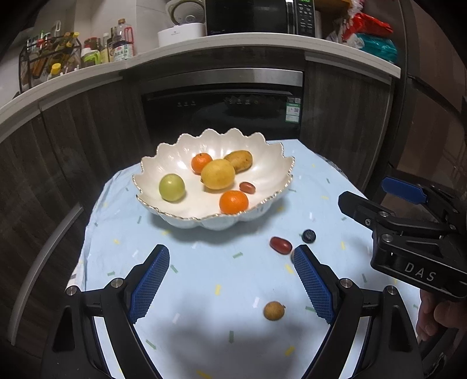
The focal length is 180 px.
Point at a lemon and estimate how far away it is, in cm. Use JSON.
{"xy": [218, 174], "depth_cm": 30.5}
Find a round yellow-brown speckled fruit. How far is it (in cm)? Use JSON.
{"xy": [274, 311], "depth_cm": 15.8}
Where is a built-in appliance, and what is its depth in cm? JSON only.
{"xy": [252, 100], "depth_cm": 51.0}
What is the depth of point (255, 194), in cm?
32.2
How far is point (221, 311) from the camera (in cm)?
17.7
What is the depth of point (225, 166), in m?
0.310
